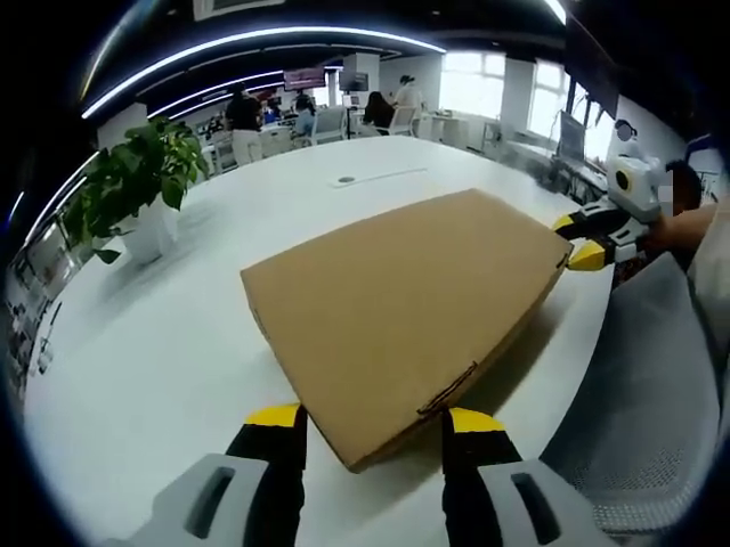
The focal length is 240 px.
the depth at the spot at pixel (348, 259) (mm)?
162 millimetres
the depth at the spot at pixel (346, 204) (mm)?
441 millimetres
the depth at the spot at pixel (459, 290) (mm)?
143 millimetres
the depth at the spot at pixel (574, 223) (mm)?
207 millimetres
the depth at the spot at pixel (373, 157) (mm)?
708 millimetres
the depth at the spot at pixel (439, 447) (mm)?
160 millimetres
